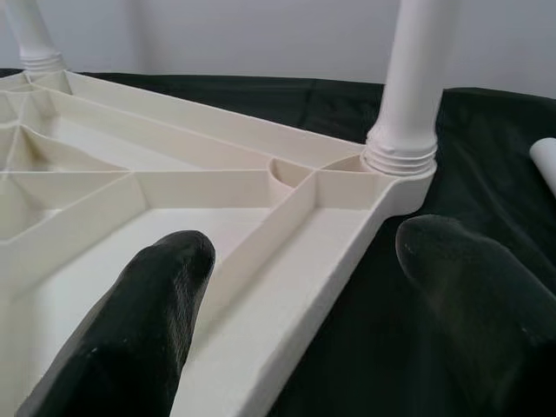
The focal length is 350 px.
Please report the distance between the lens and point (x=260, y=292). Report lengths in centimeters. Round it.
About 20 cm from the camera.
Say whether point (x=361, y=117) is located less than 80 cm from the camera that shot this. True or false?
True.
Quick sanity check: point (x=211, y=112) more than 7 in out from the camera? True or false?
True.
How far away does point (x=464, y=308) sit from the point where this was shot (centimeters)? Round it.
The camera is 7 cm from point (x=464, y=308).
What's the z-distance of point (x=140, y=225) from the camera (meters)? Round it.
About 0.25 m from the camera.
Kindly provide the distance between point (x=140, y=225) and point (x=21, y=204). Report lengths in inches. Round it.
About 4 in, straight-line.
